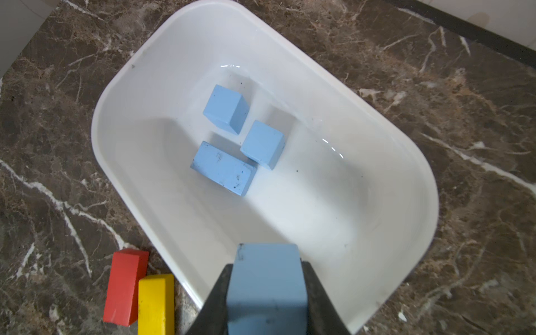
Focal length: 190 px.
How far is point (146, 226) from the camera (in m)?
0.133
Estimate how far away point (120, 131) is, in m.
0.169
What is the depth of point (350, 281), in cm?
13.0
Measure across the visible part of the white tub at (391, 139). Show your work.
Real span ≈ 24.7 cm
Edge pixels: (118, 72), (390, 294)
Span in pixels = √((390 − 118)² + (294 − 72)²) = 351 px
